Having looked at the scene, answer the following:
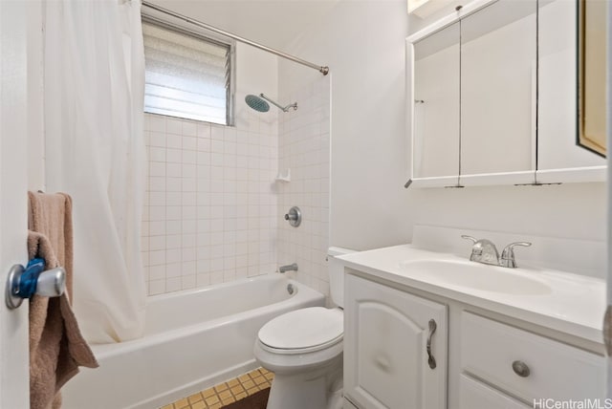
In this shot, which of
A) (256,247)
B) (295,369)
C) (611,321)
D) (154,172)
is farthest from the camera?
(256,247)

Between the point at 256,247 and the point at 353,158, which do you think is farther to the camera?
the point at 256,247

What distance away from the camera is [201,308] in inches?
76.9

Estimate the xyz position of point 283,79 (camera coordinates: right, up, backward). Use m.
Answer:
(-0.20, 1.10, -2.30)

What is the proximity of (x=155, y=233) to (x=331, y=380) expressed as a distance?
149 centimetres

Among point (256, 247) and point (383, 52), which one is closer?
point (383, 52)

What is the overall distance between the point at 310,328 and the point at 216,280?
1078mm

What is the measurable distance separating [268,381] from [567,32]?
208cm

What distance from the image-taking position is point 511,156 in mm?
983

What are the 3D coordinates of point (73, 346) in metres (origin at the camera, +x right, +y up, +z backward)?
(-0.47, -0.29, -0.53)

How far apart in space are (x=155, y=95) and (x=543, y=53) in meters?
2.20

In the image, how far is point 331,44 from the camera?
5.95ft

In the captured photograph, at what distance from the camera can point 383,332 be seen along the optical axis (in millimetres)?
866

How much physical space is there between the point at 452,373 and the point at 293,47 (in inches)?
93.0

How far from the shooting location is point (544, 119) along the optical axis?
2.97 ft

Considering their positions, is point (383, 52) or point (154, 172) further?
point (154, 172)

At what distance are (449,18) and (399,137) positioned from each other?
523mm

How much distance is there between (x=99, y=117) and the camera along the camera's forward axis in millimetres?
1268

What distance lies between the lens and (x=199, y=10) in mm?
1813

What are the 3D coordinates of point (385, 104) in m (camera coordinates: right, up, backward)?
(0.44, 0.55, -1.43)

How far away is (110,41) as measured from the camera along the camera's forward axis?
1298 millimetres

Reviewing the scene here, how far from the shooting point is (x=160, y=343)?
133cm

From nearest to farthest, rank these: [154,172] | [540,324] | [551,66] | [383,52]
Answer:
1. [540,324]
2. [551,66]
3. [383,52]
4. [154,172]
